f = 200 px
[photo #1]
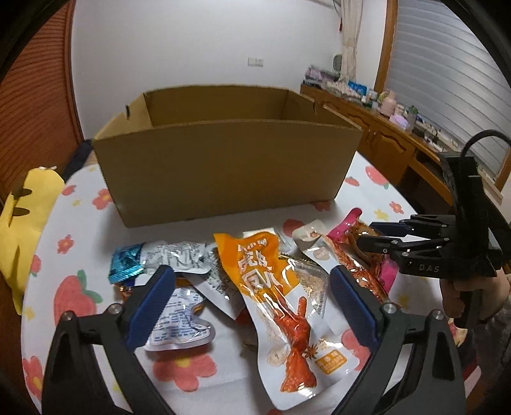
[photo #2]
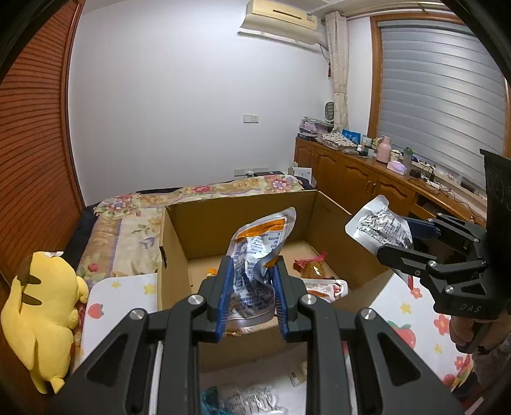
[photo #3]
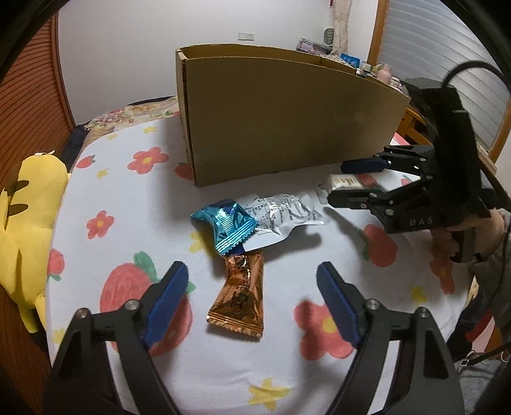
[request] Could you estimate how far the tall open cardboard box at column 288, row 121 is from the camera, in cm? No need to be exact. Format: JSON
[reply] {"answer_cm": 16}
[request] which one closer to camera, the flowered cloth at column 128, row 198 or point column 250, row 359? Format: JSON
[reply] {"answer": "point column 250, row 359"}
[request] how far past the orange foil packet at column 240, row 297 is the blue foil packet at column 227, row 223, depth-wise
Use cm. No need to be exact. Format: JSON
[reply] {"answer_cm": 2}
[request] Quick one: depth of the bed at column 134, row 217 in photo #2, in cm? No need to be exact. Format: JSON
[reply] {"answer_cm": 92}
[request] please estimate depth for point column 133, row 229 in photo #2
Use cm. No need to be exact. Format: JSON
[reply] {"answer_cm": 83}
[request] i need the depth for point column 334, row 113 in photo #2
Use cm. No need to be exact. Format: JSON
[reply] {"answer_cm": 180}
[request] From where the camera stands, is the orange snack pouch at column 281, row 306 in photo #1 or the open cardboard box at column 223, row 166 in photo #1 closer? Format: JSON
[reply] {"answer": "orange snack pouch"}
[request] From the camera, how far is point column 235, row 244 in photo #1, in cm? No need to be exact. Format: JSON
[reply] {"answer_cm": 18}
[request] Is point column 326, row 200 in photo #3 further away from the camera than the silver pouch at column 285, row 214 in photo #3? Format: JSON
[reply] {"answer": true}
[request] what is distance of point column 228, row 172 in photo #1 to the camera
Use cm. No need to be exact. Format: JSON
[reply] {"answer_cm": 20}
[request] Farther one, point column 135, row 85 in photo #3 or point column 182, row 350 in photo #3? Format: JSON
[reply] {"answer": "point column 135, row 85 in photo #3"}
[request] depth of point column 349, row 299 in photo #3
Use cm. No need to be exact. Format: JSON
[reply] {"answer_cm": 7}
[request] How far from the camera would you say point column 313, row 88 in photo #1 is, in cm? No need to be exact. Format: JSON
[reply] {"answer_cm": 174}
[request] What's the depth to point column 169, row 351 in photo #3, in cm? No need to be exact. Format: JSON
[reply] {"answer_cm": 10}
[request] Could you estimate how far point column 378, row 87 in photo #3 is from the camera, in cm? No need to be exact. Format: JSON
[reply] {"answer_cm": 15}
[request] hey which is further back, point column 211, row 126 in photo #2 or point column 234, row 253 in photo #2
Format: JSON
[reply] {"answer": "point column 211, row 126 in photo #2"}
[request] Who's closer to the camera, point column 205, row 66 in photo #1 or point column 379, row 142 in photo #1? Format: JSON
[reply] {"answer": "point column 379, row 142 in photo #1"}
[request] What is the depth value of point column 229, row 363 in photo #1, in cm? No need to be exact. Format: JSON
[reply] {"answer_cm": 13}
